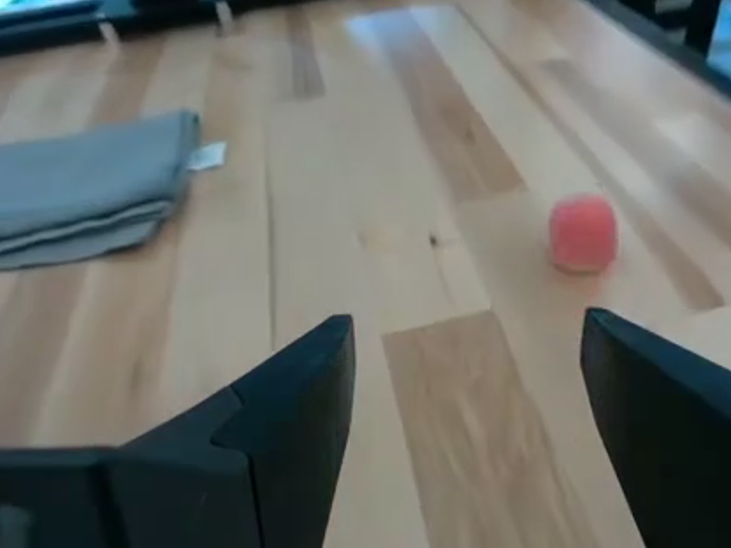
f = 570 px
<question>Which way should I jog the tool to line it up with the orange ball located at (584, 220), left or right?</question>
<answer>right</answer>
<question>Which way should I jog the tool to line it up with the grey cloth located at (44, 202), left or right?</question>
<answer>left</answer>
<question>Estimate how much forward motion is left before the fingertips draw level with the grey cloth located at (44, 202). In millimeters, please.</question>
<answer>~195 mm</answer>
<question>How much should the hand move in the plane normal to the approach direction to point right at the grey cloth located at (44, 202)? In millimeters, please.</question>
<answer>left by 208 mm, then down by 30 mm</answer>
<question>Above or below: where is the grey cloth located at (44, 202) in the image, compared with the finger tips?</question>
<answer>above</answer>
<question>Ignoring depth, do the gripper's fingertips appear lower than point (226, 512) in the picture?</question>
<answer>no</answer>
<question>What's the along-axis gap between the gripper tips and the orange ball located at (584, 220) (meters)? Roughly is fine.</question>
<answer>~0.12 m</answer>
